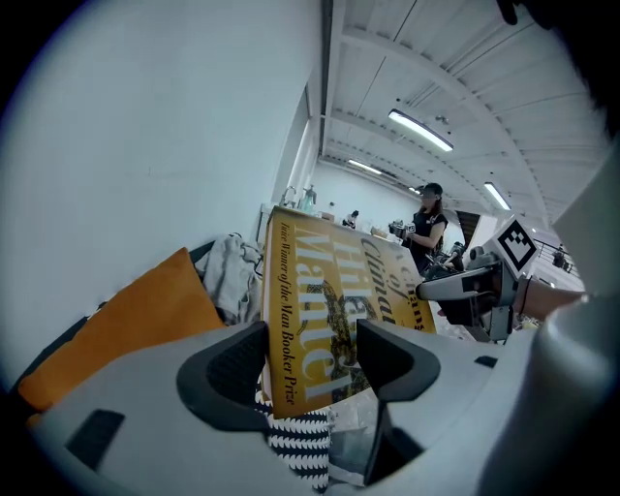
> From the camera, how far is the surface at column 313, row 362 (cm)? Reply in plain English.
That's 7.7 centimetres.
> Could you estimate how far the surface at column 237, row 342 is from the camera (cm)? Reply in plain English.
The surface at column 237, row 342 sits about 5.6 centimetres away.
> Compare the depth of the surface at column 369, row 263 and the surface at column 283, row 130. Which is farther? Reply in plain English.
I think the surface at column 283, row 130.
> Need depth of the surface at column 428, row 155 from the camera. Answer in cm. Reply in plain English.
It's about 237.4 centimetres away.
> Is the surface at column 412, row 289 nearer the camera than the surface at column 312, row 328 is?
nope
